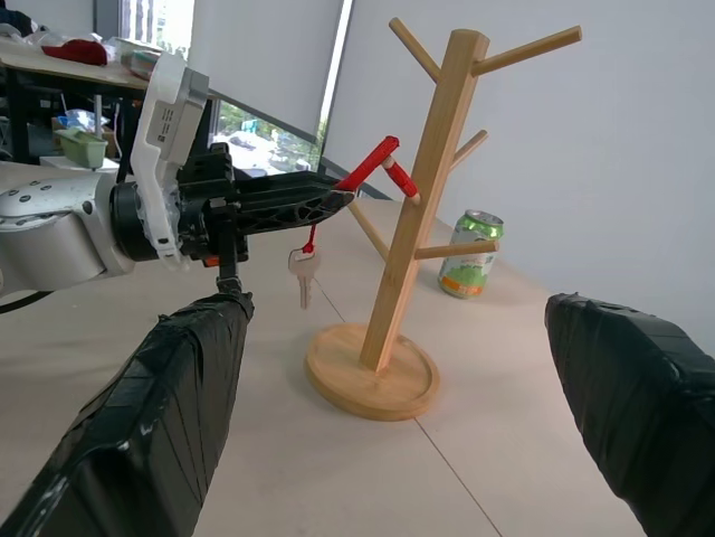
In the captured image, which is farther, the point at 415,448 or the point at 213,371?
the point at 415,448

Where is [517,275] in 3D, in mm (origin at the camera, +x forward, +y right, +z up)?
(690, 262, -8)

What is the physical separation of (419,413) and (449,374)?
75 millimetres

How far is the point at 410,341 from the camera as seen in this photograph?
1.389 feet

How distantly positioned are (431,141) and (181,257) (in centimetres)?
18.8

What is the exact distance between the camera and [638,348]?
0.228 ft

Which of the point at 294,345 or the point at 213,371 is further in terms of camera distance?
the point at 294,345

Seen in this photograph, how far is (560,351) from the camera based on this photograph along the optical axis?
9.4 centimetres

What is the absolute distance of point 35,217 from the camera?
23.4 centimetres

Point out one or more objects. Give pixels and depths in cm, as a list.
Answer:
- small key [299,269]: 32.9 cm

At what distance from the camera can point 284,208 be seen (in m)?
0.265

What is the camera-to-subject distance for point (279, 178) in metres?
0.274

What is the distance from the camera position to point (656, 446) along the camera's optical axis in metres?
0.065

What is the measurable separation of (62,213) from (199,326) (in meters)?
0.209

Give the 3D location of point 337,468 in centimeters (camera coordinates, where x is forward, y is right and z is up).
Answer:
(29.3, -0.9, -13.2)

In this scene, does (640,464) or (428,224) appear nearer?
(640,464)

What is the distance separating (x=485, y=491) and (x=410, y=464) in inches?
2.10

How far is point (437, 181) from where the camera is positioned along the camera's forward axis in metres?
0.317
